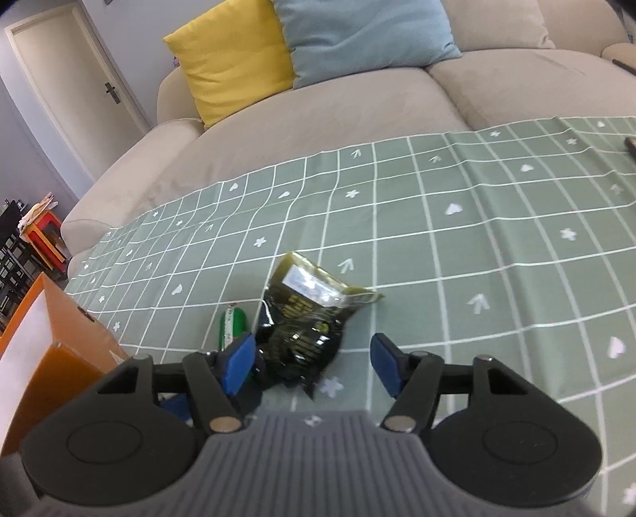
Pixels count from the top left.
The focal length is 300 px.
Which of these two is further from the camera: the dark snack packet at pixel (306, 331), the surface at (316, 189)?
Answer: Of the dark snack packet at pixel (306, 331) and the surface at (316, 189), the more remote from the camera is the surface at (316, 189).
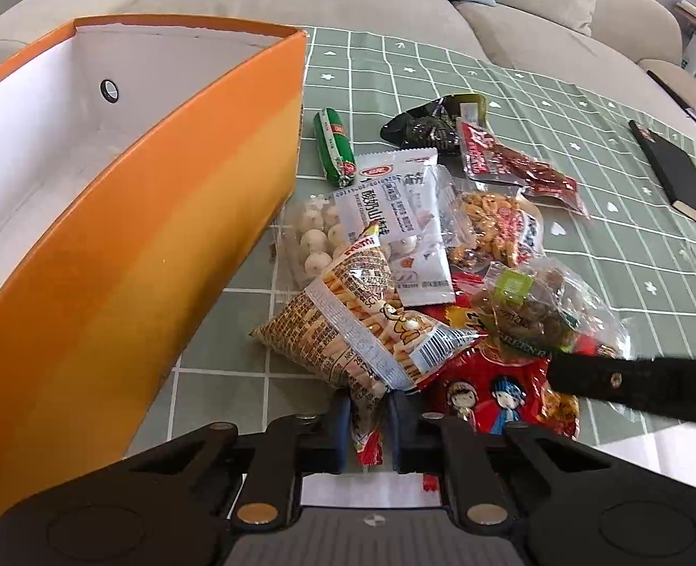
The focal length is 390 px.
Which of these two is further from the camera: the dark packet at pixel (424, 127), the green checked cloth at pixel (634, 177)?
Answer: Of the dark packet at pixel (424, 127) and the green checked cloth at pixel (634, 177), the more remote from the camera is the green checked cloth.
